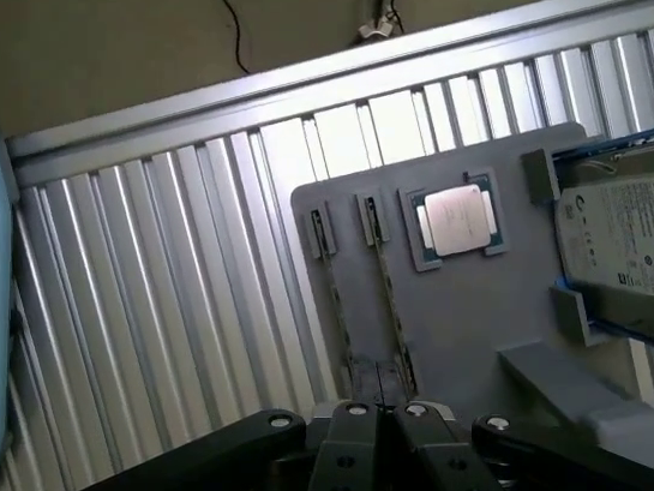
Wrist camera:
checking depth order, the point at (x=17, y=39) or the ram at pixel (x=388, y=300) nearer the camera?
the ram at pixel (x=388, y=300)

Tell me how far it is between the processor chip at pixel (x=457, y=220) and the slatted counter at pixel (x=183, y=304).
20.3 centimetres

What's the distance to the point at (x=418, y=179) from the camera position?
32.3 centimetres

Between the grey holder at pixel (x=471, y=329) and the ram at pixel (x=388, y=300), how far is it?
6.1 centimetres

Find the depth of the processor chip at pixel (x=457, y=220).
31.0 centimetres

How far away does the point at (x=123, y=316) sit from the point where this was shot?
34.8 centimetres

